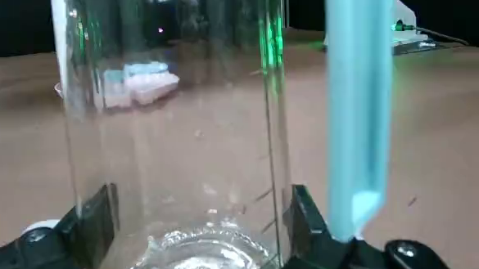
<question>TCP to the light-blue strip at pixel x=356, y=51, side/vertical/depth components?</question>
<answer>right 0.048 m, then up 0.069 m, then back 0.057 m</answer>
